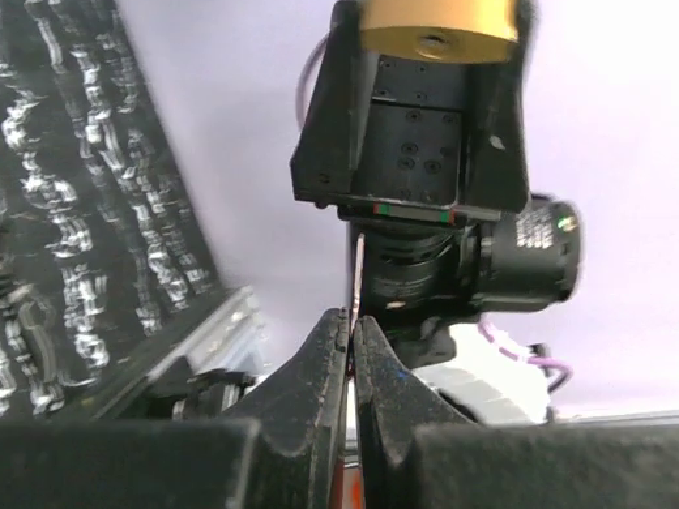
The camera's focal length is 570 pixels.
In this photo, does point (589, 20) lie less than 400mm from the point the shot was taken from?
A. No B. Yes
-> A
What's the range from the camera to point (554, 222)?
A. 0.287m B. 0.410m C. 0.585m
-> A
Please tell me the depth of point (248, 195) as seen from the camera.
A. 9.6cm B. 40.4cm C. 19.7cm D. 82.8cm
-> D
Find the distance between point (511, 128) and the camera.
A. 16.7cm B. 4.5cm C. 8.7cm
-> A
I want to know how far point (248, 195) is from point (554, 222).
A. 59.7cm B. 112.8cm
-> A
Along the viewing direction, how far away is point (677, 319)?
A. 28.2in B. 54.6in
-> A
